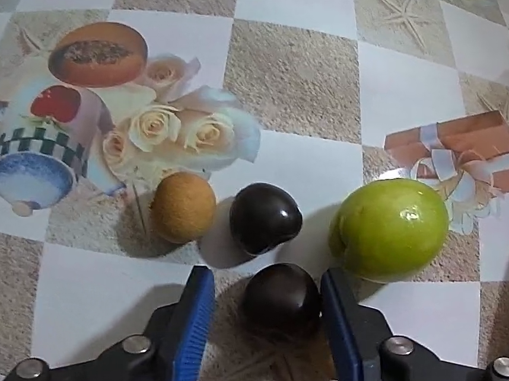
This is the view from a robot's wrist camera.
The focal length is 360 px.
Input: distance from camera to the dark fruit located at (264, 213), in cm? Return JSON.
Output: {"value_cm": 12.9}
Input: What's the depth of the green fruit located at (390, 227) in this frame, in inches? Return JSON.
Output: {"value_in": 4.6}
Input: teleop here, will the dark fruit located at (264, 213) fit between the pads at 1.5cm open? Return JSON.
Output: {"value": false}
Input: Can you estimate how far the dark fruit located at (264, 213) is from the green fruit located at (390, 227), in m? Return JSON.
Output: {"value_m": 0.044}
